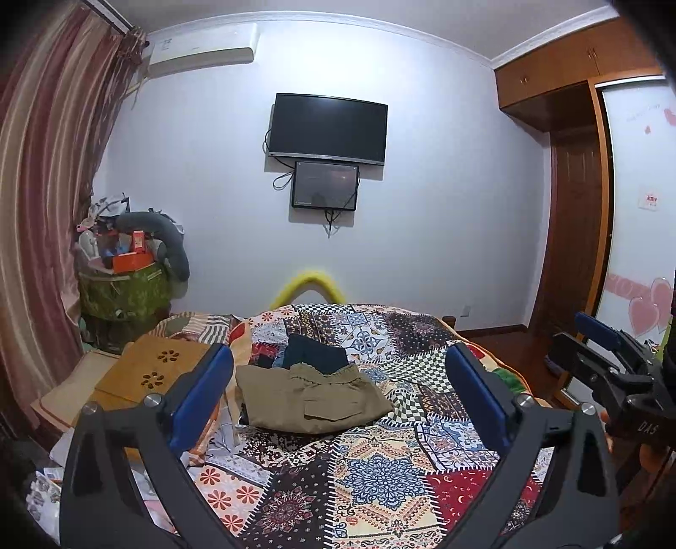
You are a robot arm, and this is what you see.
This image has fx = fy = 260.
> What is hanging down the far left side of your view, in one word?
Curtain
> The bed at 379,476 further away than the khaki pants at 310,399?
no
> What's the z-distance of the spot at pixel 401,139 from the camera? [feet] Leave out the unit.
5.2
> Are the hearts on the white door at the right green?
No, they're pink.
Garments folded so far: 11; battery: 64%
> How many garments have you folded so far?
I have folded 11 garments so far.
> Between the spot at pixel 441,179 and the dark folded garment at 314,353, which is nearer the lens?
dark folded garment at 314,353
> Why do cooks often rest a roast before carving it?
Resting lets the juices settle so that less is lost when the meat is cut.
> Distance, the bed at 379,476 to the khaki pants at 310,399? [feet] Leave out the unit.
0.8
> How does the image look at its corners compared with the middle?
The corners are darkened, while the middle is brighter.
